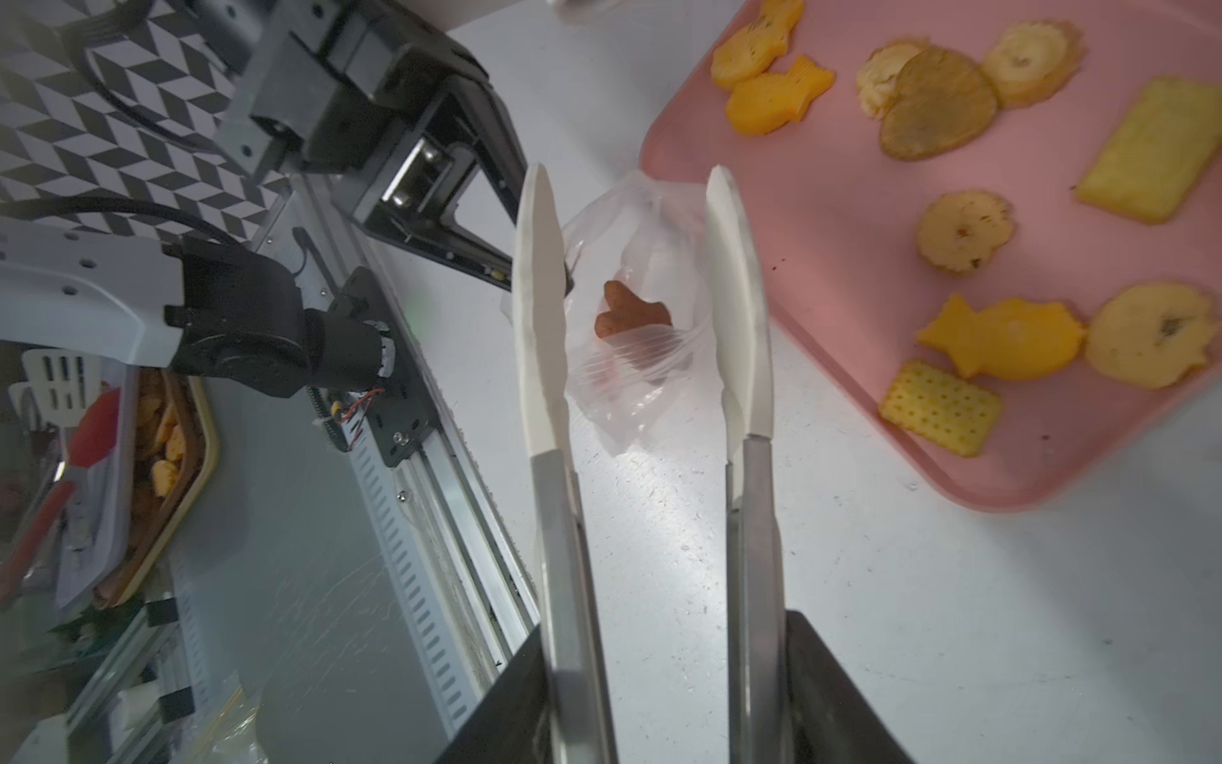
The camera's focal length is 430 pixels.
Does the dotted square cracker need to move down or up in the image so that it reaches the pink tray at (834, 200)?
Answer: up
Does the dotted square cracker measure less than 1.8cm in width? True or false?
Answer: false
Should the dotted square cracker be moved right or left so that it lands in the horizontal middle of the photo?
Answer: left
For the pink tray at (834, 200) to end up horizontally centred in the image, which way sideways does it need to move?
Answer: left
